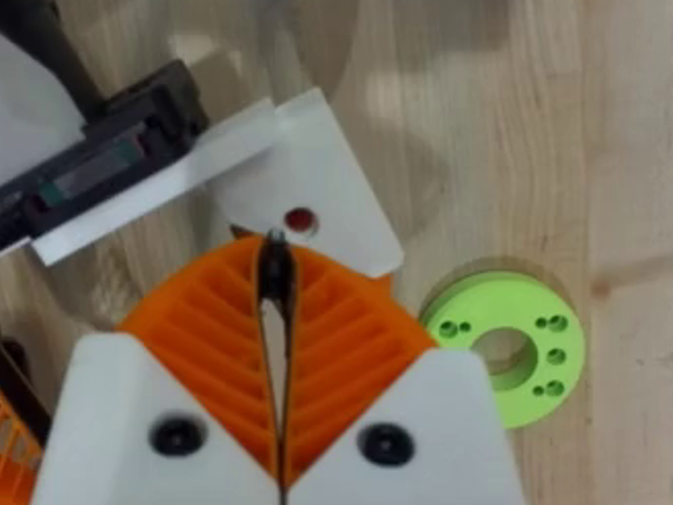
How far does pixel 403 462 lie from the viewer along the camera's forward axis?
11.7 cm

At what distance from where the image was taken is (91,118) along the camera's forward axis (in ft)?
0.632

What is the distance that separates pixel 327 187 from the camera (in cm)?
21.4

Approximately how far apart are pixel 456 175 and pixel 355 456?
30.8cm

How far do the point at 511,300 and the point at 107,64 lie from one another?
0.247 m

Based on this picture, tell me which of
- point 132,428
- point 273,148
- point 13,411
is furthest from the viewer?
point 13,411

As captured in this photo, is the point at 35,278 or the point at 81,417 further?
the point at 35,278

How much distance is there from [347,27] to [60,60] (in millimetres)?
209

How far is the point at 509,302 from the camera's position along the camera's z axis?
413 millimetres

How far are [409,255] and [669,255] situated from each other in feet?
0.468

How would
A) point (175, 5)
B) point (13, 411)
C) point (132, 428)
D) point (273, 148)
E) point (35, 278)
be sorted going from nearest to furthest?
point (132, 428)
point (273, 148)
point (13, 411)
point (175, 5)
point (35, 278)

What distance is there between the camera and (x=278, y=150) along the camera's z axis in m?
0.207

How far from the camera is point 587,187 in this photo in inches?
16.39

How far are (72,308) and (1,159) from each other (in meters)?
0.258

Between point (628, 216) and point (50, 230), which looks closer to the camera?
point (50, 230)

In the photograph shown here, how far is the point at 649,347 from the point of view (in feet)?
1.471

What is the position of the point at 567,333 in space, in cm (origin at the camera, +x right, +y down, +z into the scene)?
(12.3, 4.4, 41.8)

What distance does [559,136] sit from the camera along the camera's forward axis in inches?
16.00

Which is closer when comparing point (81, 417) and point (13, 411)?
point (81, 417)

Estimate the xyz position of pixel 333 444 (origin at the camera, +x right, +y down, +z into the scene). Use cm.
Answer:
(-0.1, 3.1, 12.1)

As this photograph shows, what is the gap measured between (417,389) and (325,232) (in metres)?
0.095

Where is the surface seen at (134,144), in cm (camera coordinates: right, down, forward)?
(-5.2, -2.8, 18.8)

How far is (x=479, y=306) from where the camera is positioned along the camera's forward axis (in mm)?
414
